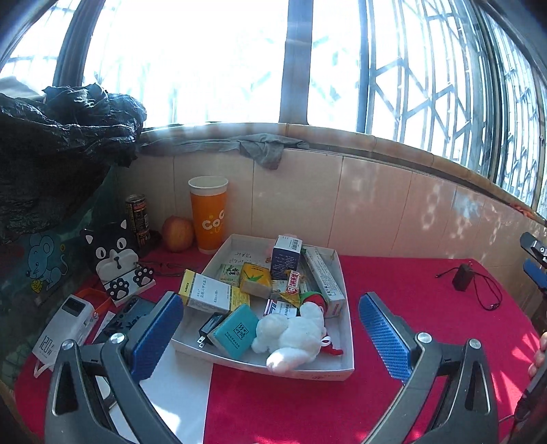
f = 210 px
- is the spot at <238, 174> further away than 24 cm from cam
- yep
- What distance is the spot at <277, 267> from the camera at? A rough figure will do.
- Close to 40 cm.
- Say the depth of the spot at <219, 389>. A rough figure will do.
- I'd say 21 cm.
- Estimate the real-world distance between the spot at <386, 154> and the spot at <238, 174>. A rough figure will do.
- My estimate is 38 cm.
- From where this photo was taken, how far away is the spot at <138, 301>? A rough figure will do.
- Around 31 cm.
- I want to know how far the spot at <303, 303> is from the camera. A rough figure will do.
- About 31 cm from the camera.
